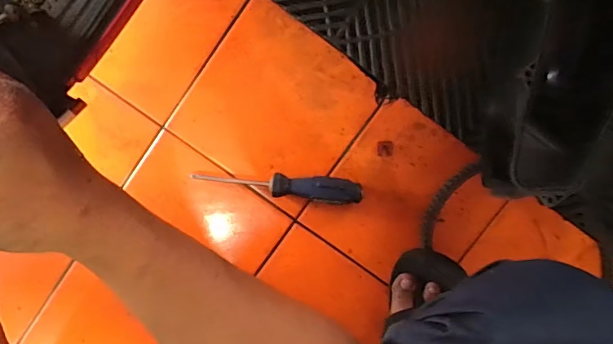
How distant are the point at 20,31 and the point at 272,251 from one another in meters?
0.401

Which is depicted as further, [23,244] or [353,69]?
[353,69]

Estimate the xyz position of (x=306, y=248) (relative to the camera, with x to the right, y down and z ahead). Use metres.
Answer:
(-0.001, 0.098, 0.615)

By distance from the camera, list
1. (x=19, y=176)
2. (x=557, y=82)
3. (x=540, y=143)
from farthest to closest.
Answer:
(x=557, y=82) → (x=540, y=143) → (x=19, y=176)

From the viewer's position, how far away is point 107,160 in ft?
1.928

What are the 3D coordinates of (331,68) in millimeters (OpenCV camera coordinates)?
(30, -127, 592)

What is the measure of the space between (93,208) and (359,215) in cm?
42.0

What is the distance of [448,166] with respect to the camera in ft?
1.970

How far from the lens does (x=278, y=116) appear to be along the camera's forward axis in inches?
23.47

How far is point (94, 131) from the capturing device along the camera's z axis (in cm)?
58.0

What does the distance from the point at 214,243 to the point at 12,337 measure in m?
0.300

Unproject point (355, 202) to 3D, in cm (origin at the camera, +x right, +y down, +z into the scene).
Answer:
(6.0, 3.7, 58.5)

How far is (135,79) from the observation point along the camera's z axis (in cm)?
57.8

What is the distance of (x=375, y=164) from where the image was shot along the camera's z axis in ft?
2.002

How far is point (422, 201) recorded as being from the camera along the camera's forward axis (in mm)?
608

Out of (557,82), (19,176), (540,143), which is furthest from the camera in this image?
(557,82)

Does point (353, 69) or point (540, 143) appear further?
point (353, 69)

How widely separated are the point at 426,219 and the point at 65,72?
0.447m

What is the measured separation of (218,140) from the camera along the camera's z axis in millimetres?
599

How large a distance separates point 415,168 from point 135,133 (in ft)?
1.156

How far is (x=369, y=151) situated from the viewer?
60.9 cm

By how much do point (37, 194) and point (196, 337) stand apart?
132mm

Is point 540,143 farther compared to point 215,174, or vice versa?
point 215,174
